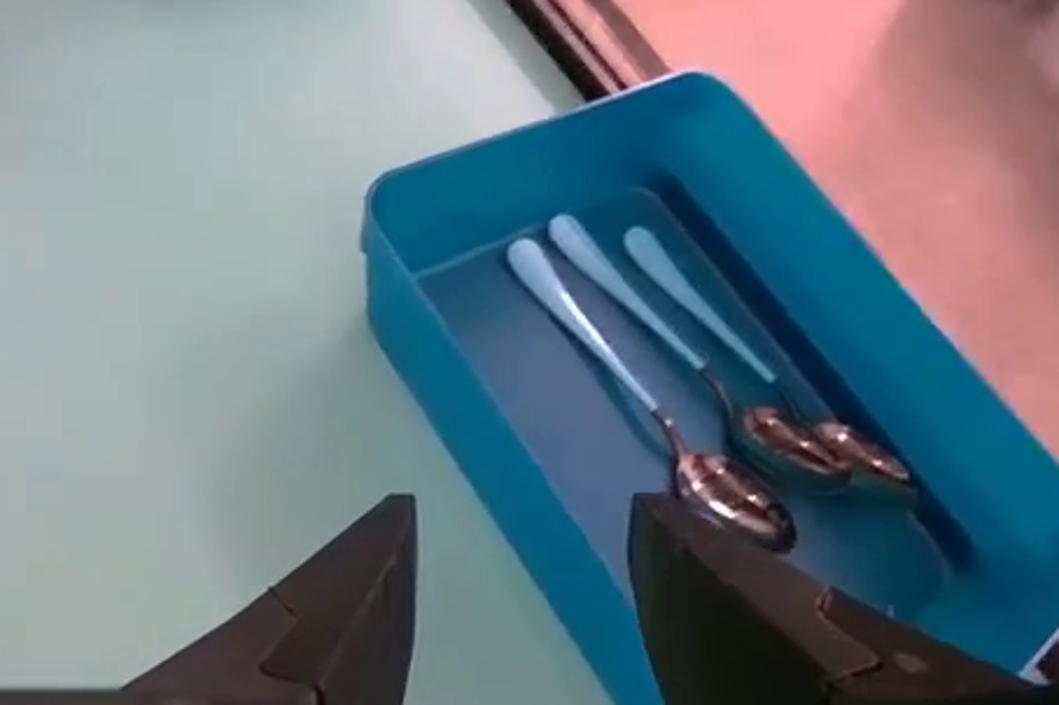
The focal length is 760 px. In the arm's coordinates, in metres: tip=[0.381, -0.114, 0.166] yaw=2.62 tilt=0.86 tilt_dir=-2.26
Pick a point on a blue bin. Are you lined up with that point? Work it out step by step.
Blue bin: pixel (969, 405)
Going straight down, the gripper lands at: (399, 684)
Gap right in the picture ≈ 0.217 m
Gap up in the picture ≈ 0.105 m
Picture right, in the arm's axes = (cos(yaw), sin(yaw)) = (cos(2.62), sin(2.62)) = (-0.867, 0.498)
Picture up, in the arm's axes = (-sin(yaw), cos(yaw)) = (-0.498, -0.867)
Move = gap right × picture right + gap up × picture up = 0.217 × (-0.867, 0.498) + 0.105 × (-0.498, -0.867) = (-0.240, 0.017) m
New position = tip + move = (0.381, -0.114) + (-0.240, 0.017) = (0.141, -0.097) m
Distance to move = √((-0.240)² + 0.017²) = 0.241 m
Lined up (within 0.02 m)? 0.241 ≥ 0.02, so no
